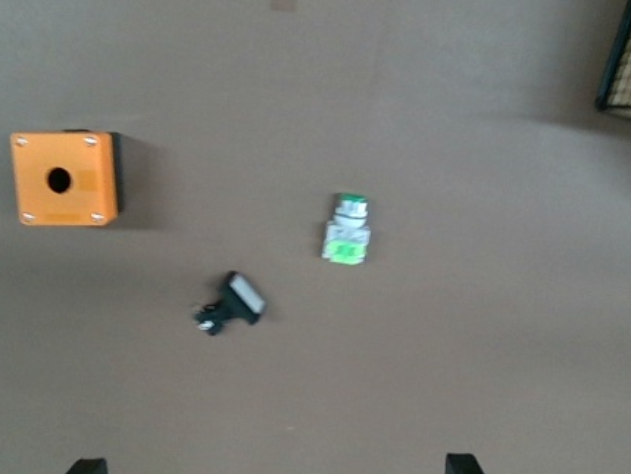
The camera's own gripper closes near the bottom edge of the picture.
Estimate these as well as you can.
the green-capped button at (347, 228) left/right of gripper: right
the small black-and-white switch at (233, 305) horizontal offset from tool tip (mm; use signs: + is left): +69
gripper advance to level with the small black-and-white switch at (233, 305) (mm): 375
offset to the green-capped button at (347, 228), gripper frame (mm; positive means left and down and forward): -39, -53, +377
